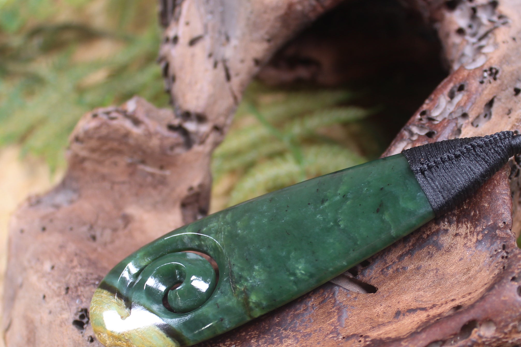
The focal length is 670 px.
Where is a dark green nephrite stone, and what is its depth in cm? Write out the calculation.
Location: (254, 258)
Edge pixels: (94, 329), (419, 187)
Apparent span = √((419 − 94)² + (329 − 187)²) = 355 px
Real span ≈ 6.0 cm
Distance from the camera = focal length × real span ÷ apparent span = 670 × 6.0 ÷ 355 = 11.3 cm
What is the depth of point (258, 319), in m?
0.12
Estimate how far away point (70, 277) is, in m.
0.13
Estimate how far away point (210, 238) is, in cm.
11.7
